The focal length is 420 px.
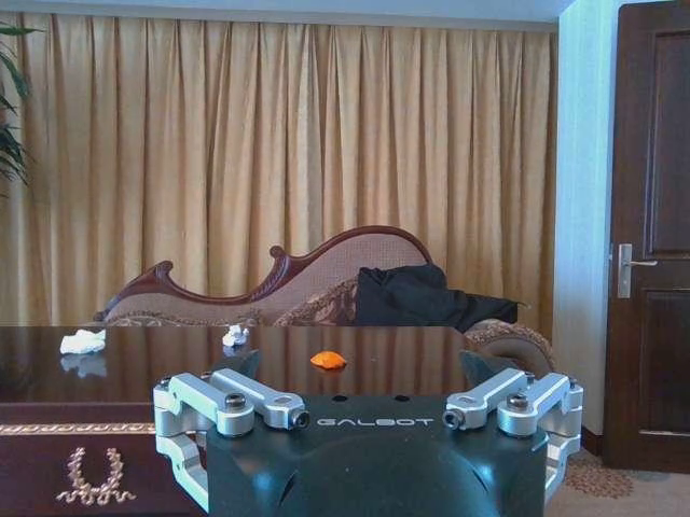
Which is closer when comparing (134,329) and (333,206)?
(134,329)

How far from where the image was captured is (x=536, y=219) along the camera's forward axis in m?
2.74

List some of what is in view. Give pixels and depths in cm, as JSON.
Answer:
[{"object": "scraps", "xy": [83, 343], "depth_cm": 71.3}]

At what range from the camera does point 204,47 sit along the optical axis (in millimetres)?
2567

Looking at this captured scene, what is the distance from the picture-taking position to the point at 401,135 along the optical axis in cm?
268.9

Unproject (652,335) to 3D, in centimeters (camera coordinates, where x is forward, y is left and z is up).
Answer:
(181.3, -135.4, -32.2)

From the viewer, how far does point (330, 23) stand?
2594mm

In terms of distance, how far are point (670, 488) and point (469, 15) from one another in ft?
8.18

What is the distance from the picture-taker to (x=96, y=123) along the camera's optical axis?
254.9cm

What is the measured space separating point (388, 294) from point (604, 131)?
131.7 centimetres

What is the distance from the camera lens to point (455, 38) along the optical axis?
2.68 meters

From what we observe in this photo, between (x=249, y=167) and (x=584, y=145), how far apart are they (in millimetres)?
1849

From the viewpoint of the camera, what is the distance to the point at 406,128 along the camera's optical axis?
8.818 ft

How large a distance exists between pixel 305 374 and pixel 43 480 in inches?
14.02

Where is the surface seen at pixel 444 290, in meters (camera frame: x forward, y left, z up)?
(1.450, -0.358, -0.100)

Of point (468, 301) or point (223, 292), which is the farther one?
point (223, 292)

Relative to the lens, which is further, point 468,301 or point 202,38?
point 202,38

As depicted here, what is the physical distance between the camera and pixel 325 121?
8.749ft
